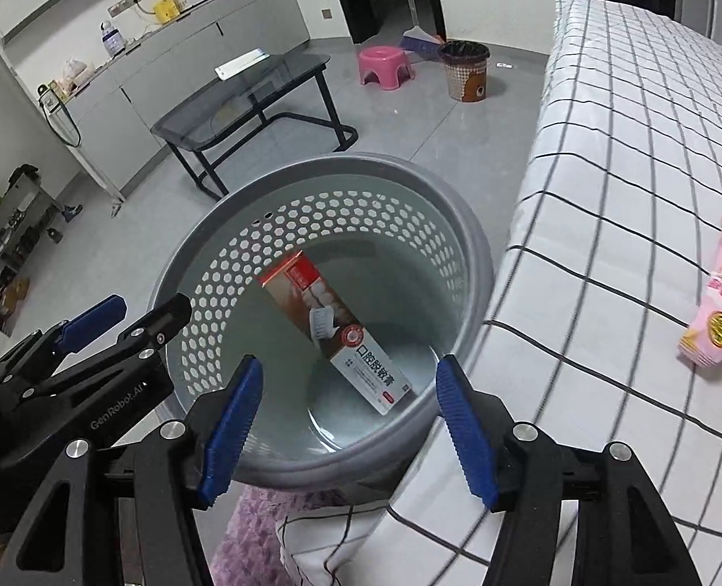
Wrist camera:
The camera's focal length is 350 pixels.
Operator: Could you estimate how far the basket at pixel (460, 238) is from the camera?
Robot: From the viewpoint of this photo, the basket at pixel (460, 238) is 215mm away.
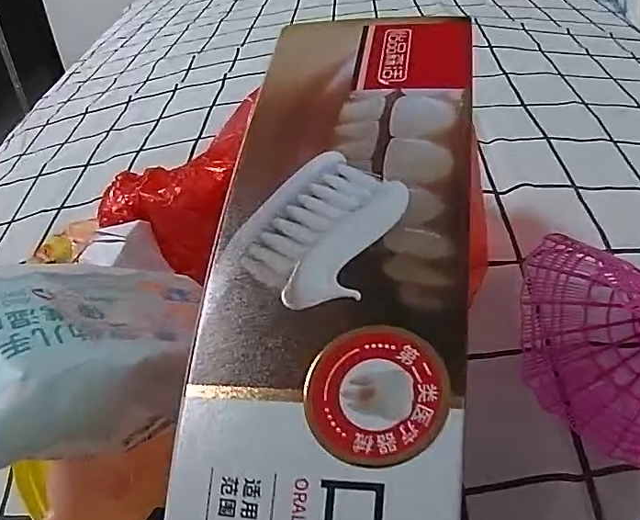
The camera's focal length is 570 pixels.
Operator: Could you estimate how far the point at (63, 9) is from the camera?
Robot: From the viewpoint of this photo, the point at (63, 9) is 2099mm away.
